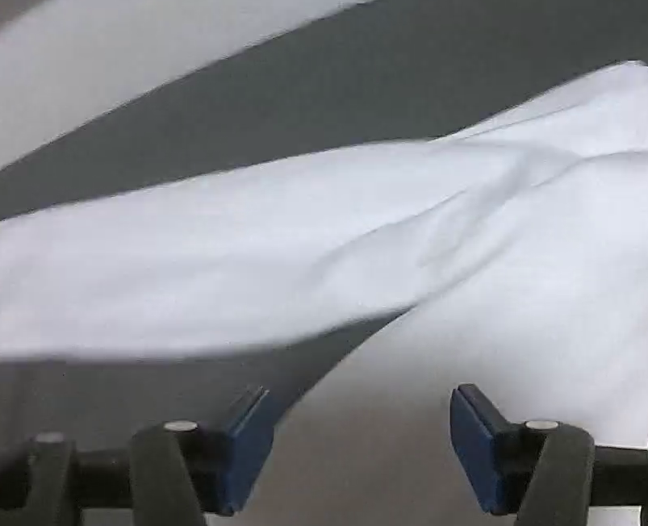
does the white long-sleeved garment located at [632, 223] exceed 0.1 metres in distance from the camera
yes
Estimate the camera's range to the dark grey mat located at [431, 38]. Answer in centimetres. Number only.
37.5
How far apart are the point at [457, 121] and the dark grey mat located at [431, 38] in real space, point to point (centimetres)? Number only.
10.1
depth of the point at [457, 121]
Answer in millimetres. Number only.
305
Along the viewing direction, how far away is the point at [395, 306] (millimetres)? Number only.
225
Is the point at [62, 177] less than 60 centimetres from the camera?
yes
